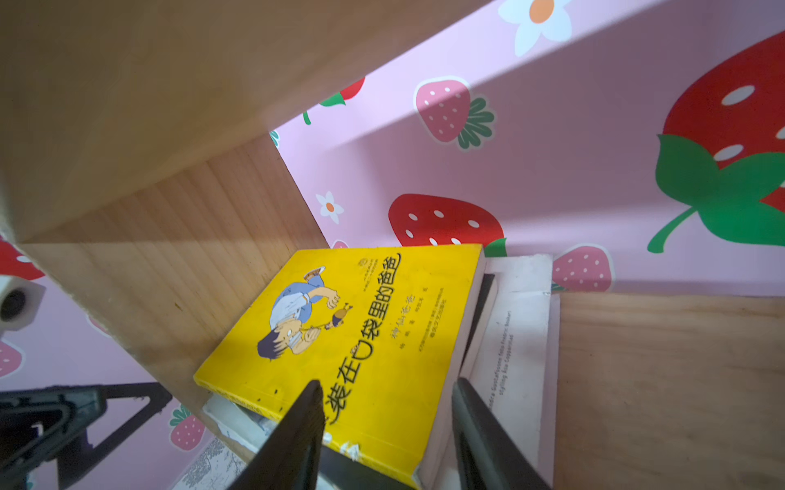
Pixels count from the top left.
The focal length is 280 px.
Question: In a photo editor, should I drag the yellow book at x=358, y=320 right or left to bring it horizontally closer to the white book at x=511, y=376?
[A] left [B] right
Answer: B

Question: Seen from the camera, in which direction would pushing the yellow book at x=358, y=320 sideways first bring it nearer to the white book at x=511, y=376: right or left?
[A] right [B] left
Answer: A

